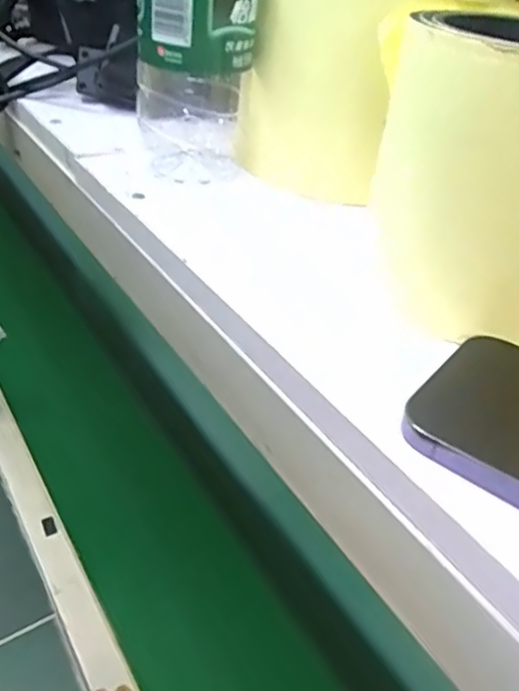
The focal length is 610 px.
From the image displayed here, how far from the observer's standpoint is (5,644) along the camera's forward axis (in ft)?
2.045

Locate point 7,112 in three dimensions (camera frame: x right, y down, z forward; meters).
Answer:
(-0.194, -0.182, 0.453)

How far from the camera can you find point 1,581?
0.667 m

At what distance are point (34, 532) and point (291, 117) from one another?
579mm

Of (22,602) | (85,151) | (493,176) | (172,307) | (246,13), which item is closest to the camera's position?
(493,176)

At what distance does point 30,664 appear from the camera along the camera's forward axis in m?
0.626

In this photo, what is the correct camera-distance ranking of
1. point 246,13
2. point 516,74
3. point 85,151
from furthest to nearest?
point 85,151, point 246,13, point 516,74

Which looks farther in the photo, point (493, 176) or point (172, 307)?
point (172, 307)

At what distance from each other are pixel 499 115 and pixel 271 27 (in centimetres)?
17.3

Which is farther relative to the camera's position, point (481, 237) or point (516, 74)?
point (481, 237)

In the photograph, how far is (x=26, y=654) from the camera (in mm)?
627

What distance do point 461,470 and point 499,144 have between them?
10.7 centimetres

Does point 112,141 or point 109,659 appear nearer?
point 112,141

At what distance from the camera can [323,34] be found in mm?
309

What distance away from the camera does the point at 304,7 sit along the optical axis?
30.2 cm

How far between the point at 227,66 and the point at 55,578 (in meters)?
0.585

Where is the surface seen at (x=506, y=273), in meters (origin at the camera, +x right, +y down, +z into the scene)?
(0.090, -0.028, 0.221)

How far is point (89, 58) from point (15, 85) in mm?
67

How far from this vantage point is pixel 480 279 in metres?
0.225

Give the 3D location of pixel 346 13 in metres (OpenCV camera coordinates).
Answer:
(0.044, -0.170, 0.297)

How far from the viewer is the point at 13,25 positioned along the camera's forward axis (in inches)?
23.61

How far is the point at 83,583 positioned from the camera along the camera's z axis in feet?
2.260

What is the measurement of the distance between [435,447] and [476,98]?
11.5 cm
